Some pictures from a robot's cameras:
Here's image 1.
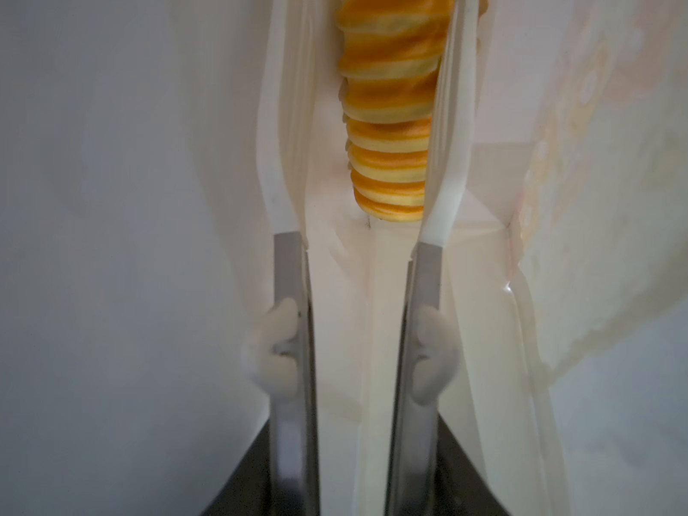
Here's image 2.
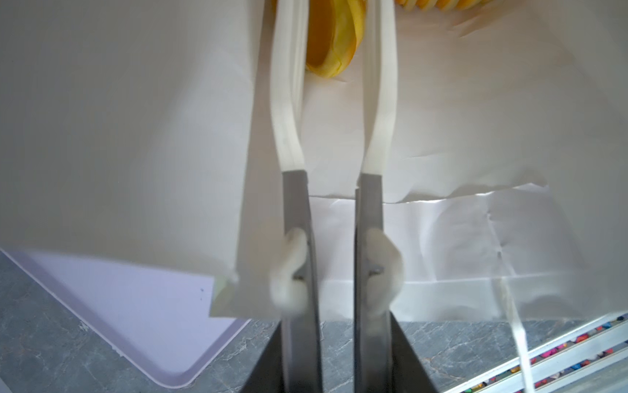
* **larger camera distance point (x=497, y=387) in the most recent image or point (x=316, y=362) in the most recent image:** point (x=497, y=387) in the most recent image
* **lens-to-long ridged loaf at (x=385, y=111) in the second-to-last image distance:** 131 mm
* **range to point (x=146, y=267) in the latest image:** 299 mm
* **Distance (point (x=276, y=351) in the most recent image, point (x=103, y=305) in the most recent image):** 345 mm
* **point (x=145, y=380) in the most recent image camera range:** 334 mm
